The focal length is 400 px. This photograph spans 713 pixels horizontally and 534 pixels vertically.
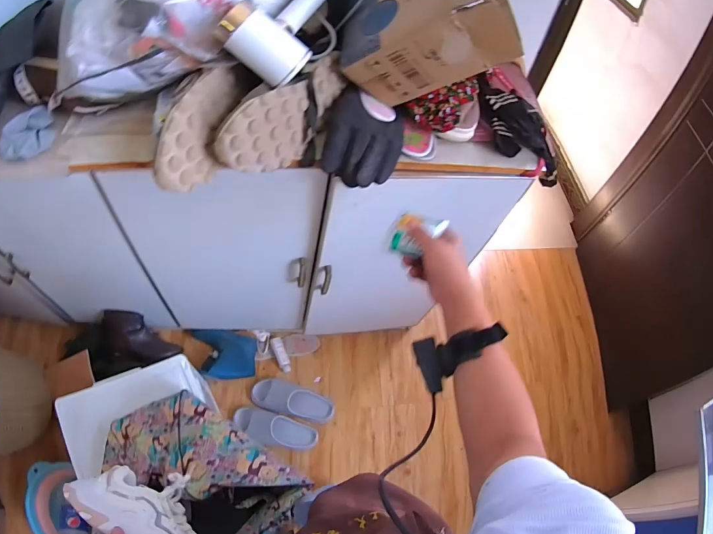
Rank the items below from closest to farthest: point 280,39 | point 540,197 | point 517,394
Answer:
point 517,394 → point 280,39 → point 540,197

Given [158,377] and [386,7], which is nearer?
[386,7]

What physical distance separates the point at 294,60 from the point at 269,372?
99.4cm

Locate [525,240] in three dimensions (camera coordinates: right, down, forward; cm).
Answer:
(74.3, -9.7, 163.8)

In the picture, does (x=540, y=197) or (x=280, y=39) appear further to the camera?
(x=540, y=197)

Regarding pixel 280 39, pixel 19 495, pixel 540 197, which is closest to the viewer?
pixel 280 39

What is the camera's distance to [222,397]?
46.88 inches

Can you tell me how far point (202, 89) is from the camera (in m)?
0.48

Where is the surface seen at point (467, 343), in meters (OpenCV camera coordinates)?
(0.131, 0.089, 0.450)

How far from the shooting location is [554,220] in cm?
171.2

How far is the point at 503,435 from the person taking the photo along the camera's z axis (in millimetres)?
374

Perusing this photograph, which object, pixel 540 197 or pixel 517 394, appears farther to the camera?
pixel 540 197

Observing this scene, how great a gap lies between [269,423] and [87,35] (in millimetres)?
1077

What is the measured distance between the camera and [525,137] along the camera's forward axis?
2.101ft

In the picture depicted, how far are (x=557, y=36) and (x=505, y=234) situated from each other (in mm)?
1004

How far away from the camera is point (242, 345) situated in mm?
1222

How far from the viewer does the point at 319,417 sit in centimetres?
118.9

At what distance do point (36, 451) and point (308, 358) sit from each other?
1.00m

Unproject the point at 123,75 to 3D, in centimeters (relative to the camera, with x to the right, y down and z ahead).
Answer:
(-33.8, -28.3, 47.1)

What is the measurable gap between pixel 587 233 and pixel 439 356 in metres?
1.50

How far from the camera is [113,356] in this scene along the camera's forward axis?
1004mm

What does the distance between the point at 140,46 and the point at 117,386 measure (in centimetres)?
80.1

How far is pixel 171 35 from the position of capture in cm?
44.0
